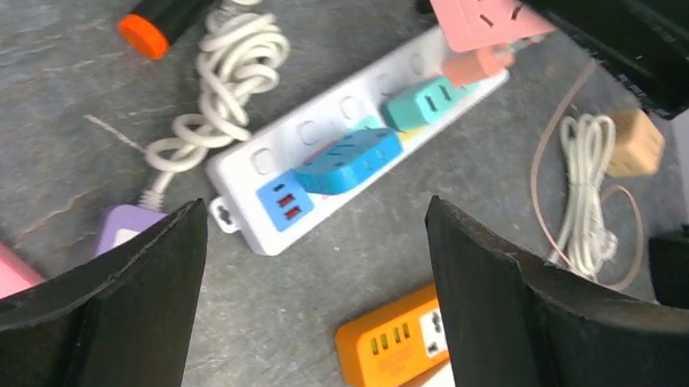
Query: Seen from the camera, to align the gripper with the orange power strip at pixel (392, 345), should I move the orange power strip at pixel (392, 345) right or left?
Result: left
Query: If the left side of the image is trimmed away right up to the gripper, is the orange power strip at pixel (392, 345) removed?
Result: no
